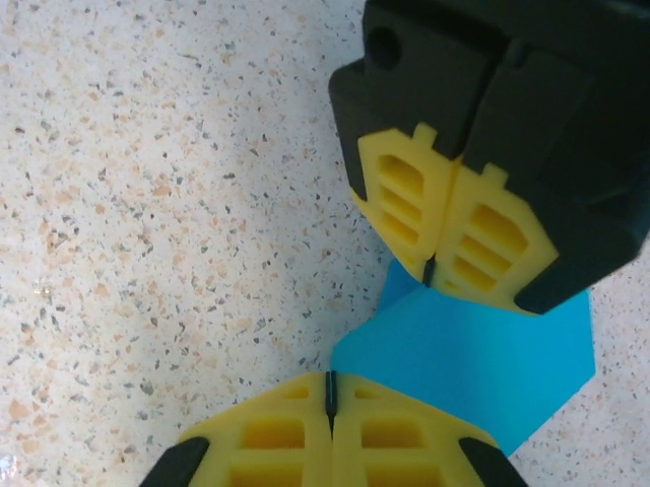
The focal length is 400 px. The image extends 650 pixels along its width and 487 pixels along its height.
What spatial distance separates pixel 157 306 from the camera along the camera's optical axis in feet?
0.426

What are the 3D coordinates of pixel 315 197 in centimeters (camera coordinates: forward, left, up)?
(16.1, 0.5, 2.0)

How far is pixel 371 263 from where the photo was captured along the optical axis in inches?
6.54

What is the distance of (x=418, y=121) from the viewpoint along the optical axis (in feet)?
0.205

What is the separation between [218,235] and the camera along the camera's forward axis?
142mm

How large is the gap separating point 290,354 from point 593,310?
17.9cm

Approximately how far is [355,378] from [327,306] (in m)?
0.070

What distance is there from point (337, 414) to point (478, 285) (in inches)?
1.72

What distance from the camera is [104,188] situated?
12.9 centimetres

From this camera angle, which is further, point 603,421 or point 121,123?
point 603,421

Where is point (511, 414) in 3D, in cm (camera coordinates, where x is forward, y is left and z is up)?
(16.5, -7.7, -7.0)

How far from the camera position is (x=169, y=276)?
0.133m

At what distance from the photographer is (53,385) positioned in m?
0.115

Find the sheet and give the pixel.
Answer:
[476,361]

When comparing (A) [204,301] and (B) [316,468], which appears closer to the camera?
(B) [316,468]

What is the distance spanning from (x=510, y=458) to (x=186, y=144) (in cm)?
19.2

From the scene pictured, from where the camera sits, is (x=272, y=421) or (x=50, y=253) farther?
(x=50, y=253)

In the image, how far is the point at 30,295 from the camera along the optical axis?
116 mm
